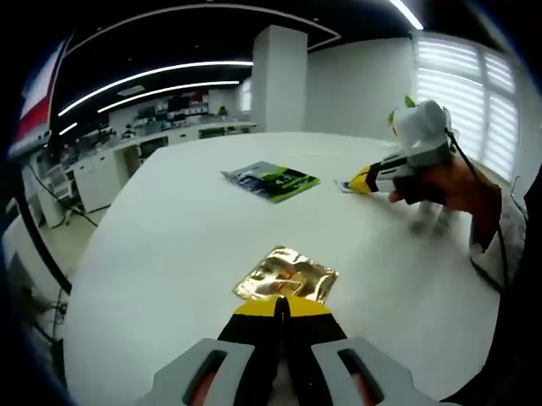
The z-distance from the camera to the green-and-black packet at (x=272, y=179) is 0.317m.
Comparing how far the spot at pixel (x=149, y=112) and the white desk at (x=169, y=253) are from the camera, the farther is the spot at pixel (x=149, y=112).
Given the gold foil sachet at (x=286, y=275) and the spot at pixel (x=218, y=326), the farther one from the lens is the gold foil sachet at (x=286, y=275).
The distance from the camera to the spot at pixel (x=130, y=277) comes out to 0.120m.
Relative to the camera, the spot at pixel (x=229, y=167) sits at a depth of 0.389m.
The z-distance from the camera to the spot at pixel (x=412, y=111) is 0.137m.
